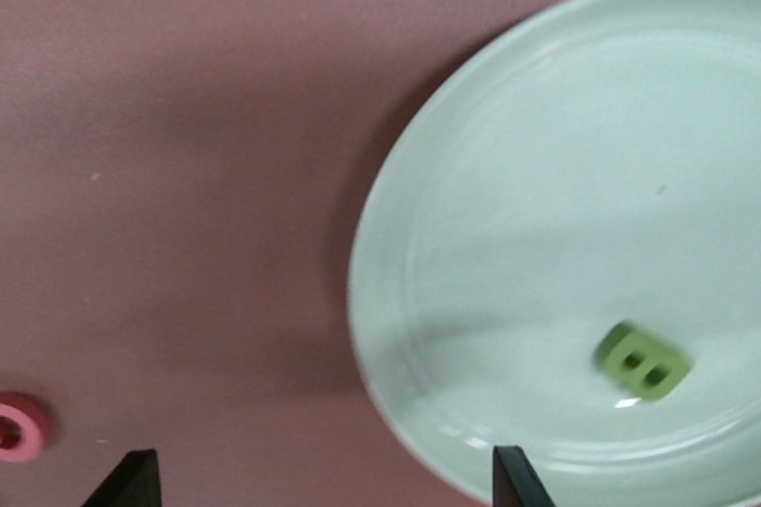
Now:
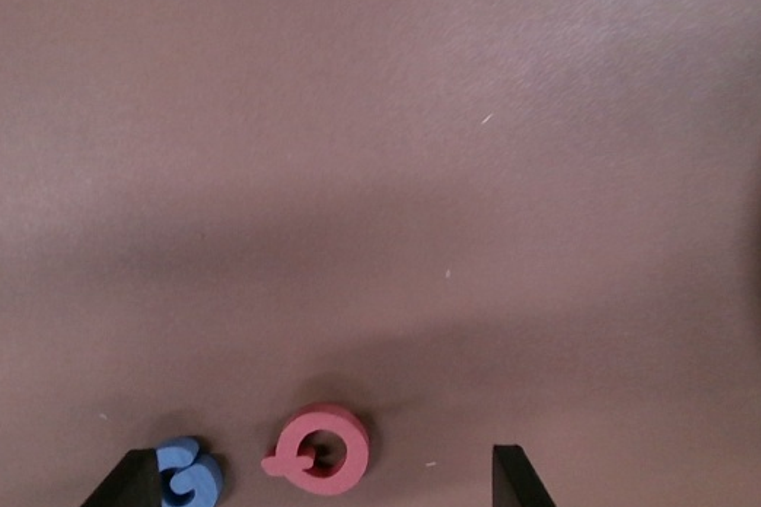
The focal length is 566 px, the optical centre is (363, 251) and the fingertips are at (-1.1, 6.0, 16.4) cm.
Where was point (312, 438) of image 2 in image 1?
[3, 419]
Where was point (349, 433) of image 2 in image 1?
[22, 419]
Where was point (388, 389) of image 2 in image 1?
[60, 385]
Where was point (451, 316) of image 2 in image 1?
[97, 332]
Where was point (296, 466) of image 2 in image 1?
out of view
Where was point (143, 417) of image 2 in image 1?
out of view
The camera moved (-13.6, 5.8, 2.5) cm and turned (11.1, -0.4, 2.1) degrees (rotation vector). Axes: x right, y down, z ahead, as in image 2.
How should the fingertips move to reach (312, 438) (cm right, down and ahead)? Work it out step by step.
In image 1: (3, 419)
Lens distortion: small
Corrected for the turn = (3, 419) rotated by (-11.1, 0.4, -2.1) degrees = (-13, 561)
Parallax in x = -13 - 312 = -325 px
Pixels from centre = -13 - 363 = -376 px
Depth = (focal length * move right - pixels from centre * move ahead) / parallax = (566 * (-13.6) - (-376) * 2.5) / (-325) = (-7697.6 - (-940)) / (-325) = -6757.6 / (-325) = 20.8 cm
Right of the camera = (x - centre x) * depth / focal length = (312 - 363) * 20.8 / 566 = -1.9 cm
Down from the camera = (y - centre y) * depth / focal length = (438 - 251) * 20.8 / 566 = 6.9 cm
From the fingertips = (right, down, depth) - fingertips = (-1.9, 6.9, 20.8) - (-1.1, 6.0, 16.4) = (-0.8, 0.9, 4.4) cm
Would the fingertips close on that exact spot? no
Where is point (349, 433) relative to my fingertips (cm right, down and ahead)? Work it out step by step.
In image 1: (22, 419)
Lens distortion: small
Corrected for the turn = (22, 419) rotated by (-11.1, 0.4, -2.1) degrees = (8, 560)
Parallax in x = 8 - 349 = -341 px
Pixels from centre = 8 - 363 = -355 px
Depth = (focal length * move right - pixels from centre * move ahead) / parallax = (566 * (-13.6) - (-355) * 2.5) / (-341) = (-7697.6 - (-887.5)) / (-341) = -6810.1 / (-341) = 20.0 cm
Right of the camera = (x - centre x) * depth / focal length = (349 - 363) * 20.0 / 566 = -0.5 cm
Down from the camera = (y - centre y) * depth / focal length = (433 - 251) * 20.0 / 566 = 6.4 cm
From the fingertips = (right, down, depth) - fingertips = (-0.5, 6.4, 20.0) - (-1.1, 6.0, 16.4) = (0.6, 0.4, 3.6) cm
Would the fingertips close on that exact spot? no
